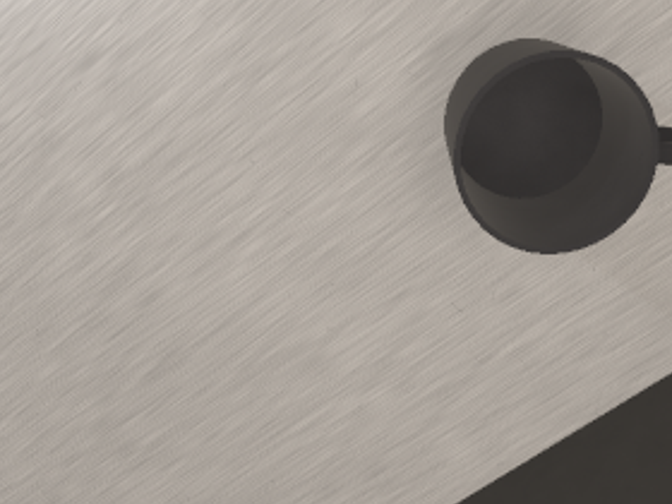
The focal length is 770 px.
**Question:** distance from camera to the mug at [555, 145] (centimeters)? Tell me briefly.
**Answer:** The mug at [555, 145] sits 41.9 centimeters from the camera.

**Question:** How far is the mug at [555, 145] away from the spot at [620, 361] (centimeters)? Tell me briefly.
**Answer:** Between the mug at [555, 145] and the spot at [620, 361], the distance is 14.3 centimeters.

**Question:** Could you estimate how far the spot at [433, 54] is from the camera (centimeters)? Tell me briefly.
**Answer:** In this image, the depth of the spot at [433, 54] is roughly 41.4 centimeters.

